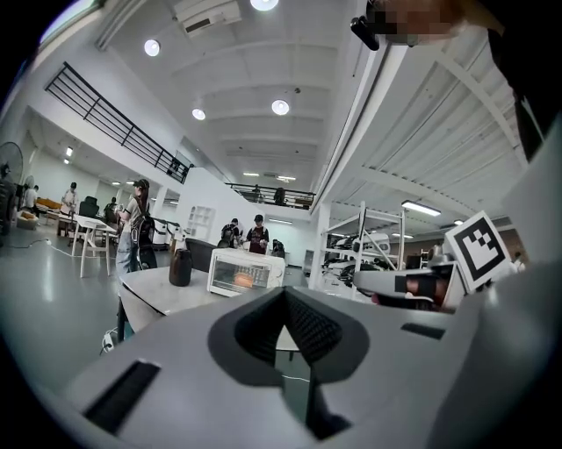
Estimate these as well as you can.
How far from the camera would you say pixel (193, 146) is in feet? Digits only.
15.8
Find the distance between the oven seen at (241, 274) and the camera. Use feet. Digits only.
2.5
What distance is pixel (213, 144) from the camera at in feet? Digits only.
18.1
